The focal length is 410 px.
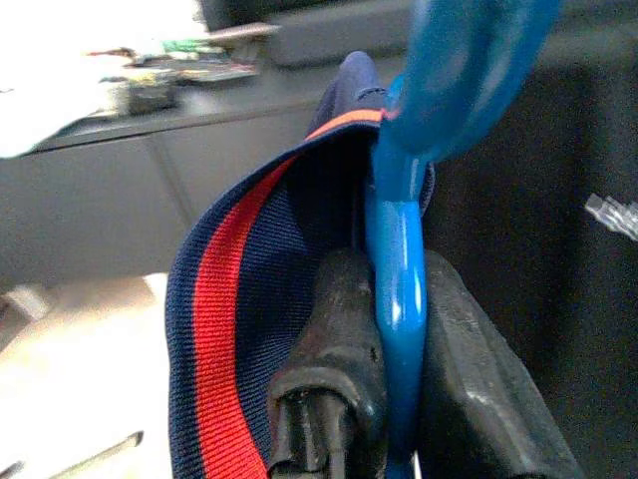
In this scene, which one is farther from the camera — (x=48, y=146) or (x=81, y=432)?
(x=81, y=432)

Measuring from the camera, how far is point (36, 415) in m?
0.943

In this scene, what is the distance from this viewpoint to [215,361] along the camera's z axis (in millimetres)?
89

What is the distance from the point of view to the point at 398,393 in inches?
2.55

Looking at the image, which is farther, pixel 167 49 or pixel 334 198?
pixel 167 49

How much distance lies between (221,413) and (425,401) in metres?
0.047

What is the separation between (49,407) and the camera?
95.4cm

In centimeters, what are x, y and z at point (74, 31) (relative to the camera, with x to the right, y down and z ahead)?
(-60.3, -50.3, 98.7)

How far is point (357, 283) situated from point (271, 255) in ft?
0.126

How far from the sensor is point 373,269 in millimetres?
74

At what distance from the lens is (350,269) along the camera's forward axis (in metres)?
0.074

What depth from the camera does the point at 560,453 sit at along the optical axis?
0.050 meters

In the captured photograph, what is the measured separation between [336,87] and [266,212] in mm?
58

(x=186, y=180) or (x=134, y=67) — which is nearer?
(x=186, y=180)

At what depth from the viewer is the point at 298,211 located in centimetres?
10.7

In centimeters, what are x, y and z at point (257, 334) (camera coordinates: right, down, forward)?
(-1.5, 2.5, 10.0)

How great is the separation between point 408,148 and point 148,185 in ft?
2.465
